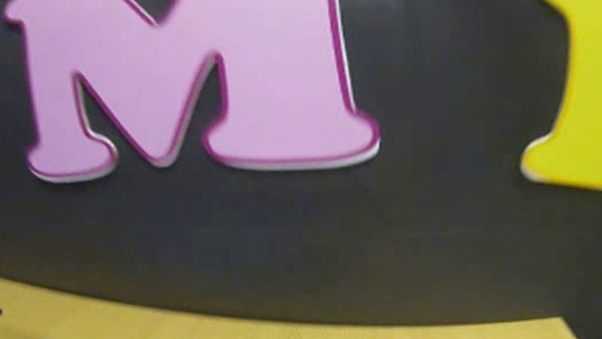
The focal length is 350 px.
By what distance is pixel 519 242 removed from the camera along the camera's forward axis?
0.358m

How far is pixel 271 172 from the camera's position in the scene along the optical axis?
33.5 centimetres

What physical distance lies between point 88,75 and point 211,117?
14.7cm

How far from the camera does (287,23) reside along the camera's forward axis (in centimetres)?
27.3

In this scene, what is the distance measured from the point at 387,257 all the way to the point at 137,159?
0.998ft

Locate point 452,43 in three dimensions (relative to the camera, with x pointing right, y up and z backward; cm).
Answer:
(13.8, 13.6, -26.7)

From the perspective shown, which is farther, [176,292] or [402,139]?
[176,292]

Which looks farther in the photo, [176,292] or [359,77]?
[176,292]

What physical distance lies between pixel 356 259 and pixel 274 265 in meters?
0.097

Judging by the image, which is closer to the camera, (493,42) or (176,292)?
(493,42)

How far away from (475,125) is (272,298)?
0.342 m

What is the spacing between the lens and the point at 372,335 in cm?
45.7

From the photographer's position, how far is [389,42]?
274mm

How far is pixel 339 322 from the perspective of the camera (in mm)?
446

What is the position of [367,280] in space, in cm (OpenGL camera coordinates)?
(8.4, -15.1, -39.9)

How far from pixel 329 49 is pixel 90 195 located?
323 millimetres

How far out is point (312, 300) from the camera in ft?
1.379

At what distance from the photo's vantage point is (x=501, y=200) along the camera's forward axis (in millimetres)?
333

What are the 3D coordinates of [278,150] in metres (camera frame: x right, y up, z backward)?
(-0.021, 0.020, -0.324)

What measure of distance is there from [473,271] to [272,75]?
1.153 feet

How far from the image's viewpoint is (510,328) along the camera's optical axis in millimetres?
443
